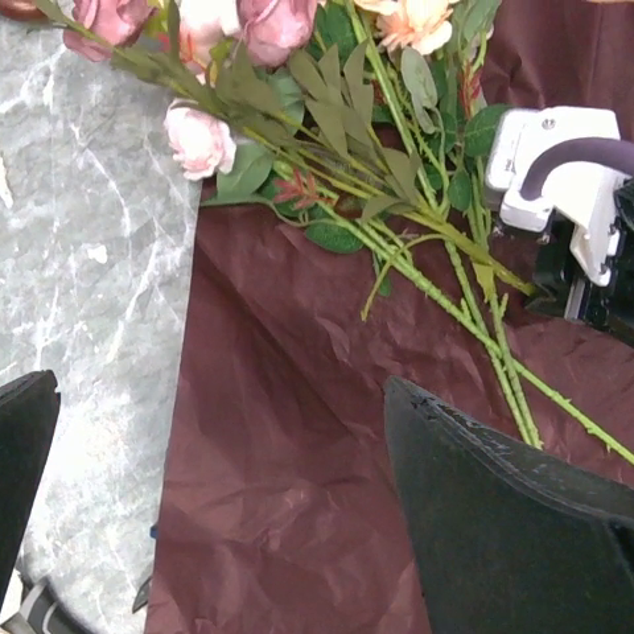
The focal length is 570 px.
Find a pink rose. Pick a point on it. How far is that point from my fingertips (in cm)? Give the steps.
Where the fingertips would meet: pixel (218, 387), depth ≈ 14.9 cm
Pink rose: pixel (202, 141), depth ≈ 33.9 cm
Forward = object depth - fingertip depth = 33.9 - 14.9 = 19.0 cm
Right of the fingertips ≈ -1.7 cm
Down from the fingertips ≈ -12.4 cm
Distance = √(forward² + right² + down²) = √(19.0² + (-1.7)² + (-12.4)²) = 22.8 cm
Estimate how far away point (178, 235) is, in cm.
37.7
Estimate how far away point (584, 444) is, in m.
0.383
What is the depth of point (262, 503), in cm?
34.0
